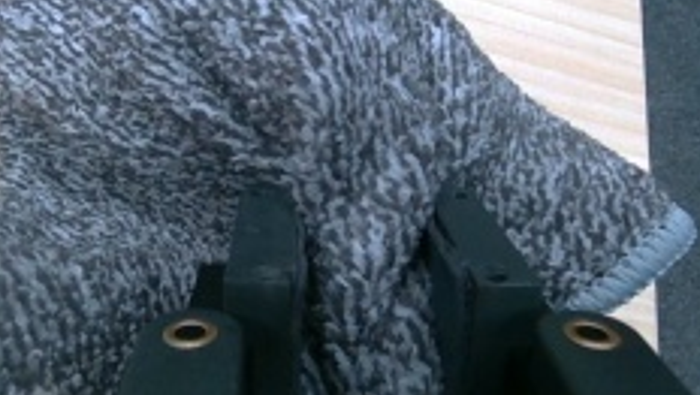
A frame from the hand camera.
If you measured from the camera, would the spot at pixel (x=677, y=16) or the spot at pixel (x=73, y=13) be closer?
The spot at pixel (x=73, y=13).
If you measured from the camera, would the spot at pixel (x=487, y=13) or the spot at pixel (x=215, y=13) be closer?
The spot at pixel (x=215, y=13).
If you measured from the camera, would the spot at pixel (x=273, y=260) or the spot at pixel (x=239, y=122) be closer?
The spot at pixel (x=273, y=260).
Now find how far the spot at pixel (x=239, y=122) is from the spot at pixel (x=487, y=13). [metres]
0.16 m.
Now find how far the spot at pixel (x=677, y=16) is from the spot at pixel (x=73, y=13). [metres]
1.28 m.
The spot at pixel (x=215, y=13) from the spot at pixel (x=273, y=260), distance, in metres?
0.06 m.
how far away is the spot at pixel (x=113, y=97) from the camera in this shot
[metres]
0.11 m.
